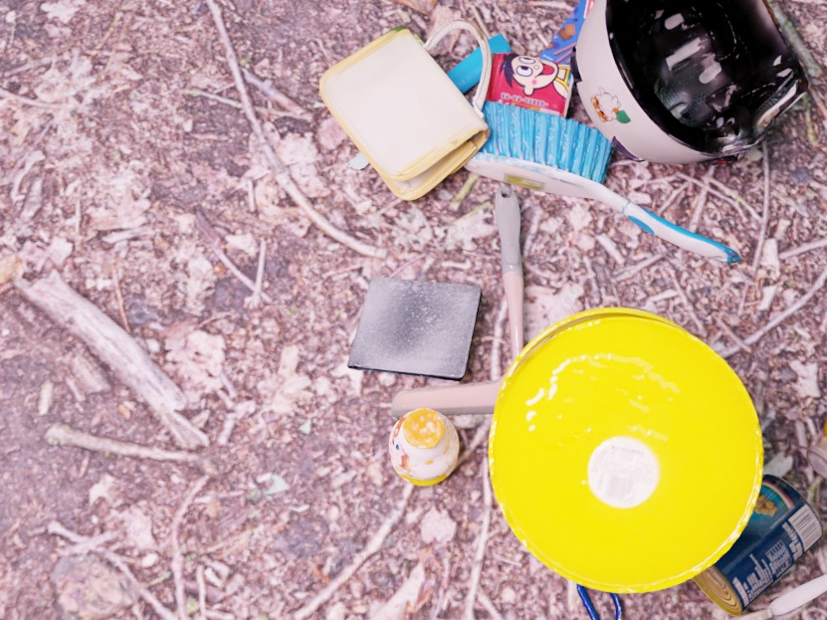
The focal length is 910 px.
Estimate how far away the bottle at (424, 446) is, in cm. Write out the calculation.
Opposite edges: (424, 407), (424, 486)
True size parallel to the image plane ≈ 7.0 cm
Apparent size = 486 − 407 = 79 px
Distance = focal length × true size ÷ apparent size = 910 × 7.0 ÷ 79 = 80.6 cm
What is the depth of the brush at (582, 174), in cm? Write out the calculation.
Opposite edges: (467, 162), (739, 259)
True size parallel to the image plane ≈ 30.5 cm
Apparent size = √((739 − 467)² + (259 − 162)²) = 289 px
Distance = focal length × true size ÷ apparent size = 910 × 30.5 ÷ 289 = 96.0 cm
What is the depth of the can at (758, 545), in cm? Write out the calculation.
Opposite edges: (800, 494), (723, 610)
True size parallel to the image plane ≈ 12.6 cm
Apparent size = √((800 − 723)² + (610 − 494)²) = 139 px
Distance = focal length × true size ÷ apparent size = 910 × 12.6 ÷ 139 = 82.5 cm
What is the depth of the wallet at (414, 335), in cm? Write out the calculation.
Opposite edges: (358, 320), (473, 333)
True size parallel to the image plane ≈ 11.2 cm
Apparent size = √((473 − 358)² + (333 − 320)²) = 116 px
Distance = focal length × true size ÷ apparent size = 910 × 11.2 ÷ 116 = 87.9 cm
